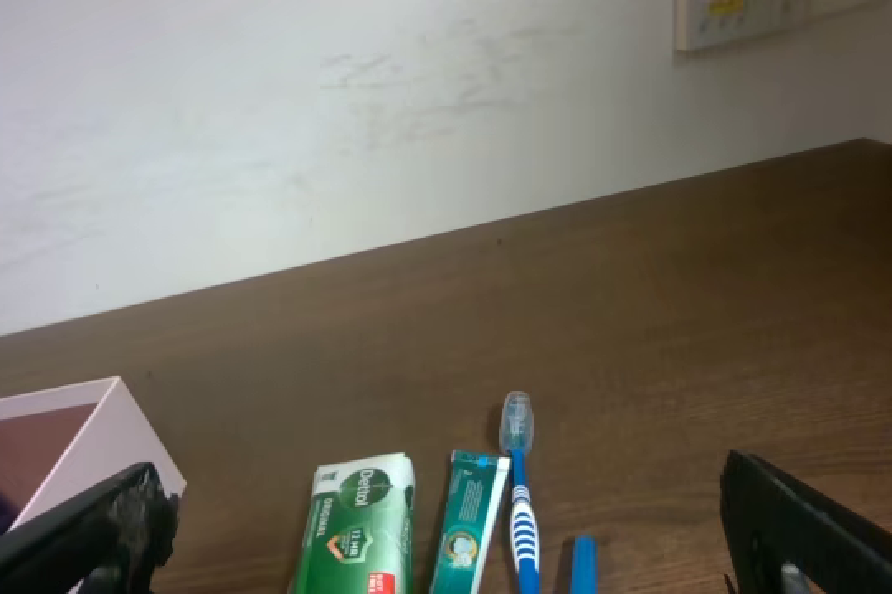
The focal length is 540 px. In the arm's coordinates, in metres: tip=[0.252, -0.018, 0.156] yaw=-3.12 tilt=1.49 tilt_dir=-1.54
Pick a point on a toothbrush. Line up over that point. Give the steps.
Toothbrush: at (516, 426)
Going straight down, the gripper lands: below the image
Offset right in the image ~ 0.025 m
Offset up in the image ~ 0.168 m
Image right, in the arm's axes = (cos(yaw), sin(yaw)) = (cos(-3.12), sin(-3.12)) = (-1.000, -0.022)
Image up, in the arm's axes = (-sin(yaw), cos(yaw)) = (0.022, -1.000)
Move = offset right * image right + offset up * image up = 0.025 * (-1.000, -0.022) + 0.168 * (0.022, -1.000) = (-0.021, -0.169) m
Goal = tip + move = (0.252, -0.018) + (-0.021, -0.169) = (0.231, -0.187) m
Length of the move = sqrt((-0.021)**2 + (-0.169)**2) = 0.170 m
Lined up before moving (within 0.02 m)? 0.170 >= 0.02, so no
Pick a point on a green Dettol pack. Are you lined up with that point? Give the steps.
Green Dettol pack: at (357, 530)
Going straight down, the gripper lands: below the image
Offset right in the image ~ -0.060 m
Offset up in the image ~ 0.102 m
Image right, in the arm's axes = (cos(yaw), sin(yaw)) = (cos(-3.12), sin(-3.12)) = (-1.000, -0.022)
Image up, in the arm's axes = (-sin(yaw), cos(yaw)) = (0.022, -1.000)
Move = offset right * image right + offset up * image up = -0.060 * (-1.000, -0.022) + 0.102 * (0.022, -1.000) = (0.062, -0.101) m
Goal = tip + move = (0.252, -0.018) + (0.062, -0.101) = (0.314, -0.119) m
Length of the move = sqrt(0.062**2 + (-0.101)**2) = 0.119 m
Lined up (within 0.02 m)? 0.119 >= 0.02, so no
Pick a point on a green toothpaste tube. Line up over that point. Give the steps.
Green toothpaste tube: at (479, 471)
Going straight down, the gripper lands: below the image
Offset right in the image ~ 0.000 m
Offset up in the image ~ 0.148 m
Image right, in the arm's axes = (cos(yaw), sin(yaw)) = (cos(-3.12), sin(-3.12)) = (-1.000, -0.022)
Image up, in the arm's axes = (-sin(yaw), cos(yaw)) = (0.022, -1.000)
Move = offset right * image right + offset up * image up = 0.000 * (-1.000, -0.022) + 0.148 * (0.022, -1.000) = (0.003, -0.148) m
Goal = tip + move = (0.252, -0.018) + (0.003, -0.148) = (0.255, -0.166) m
Length of the move = sqrt(0.003**2 + (-0.148)**2) = 0.148 m
Lined up before moving (within 0.02 m)? 0.148 >= 0.02, so no
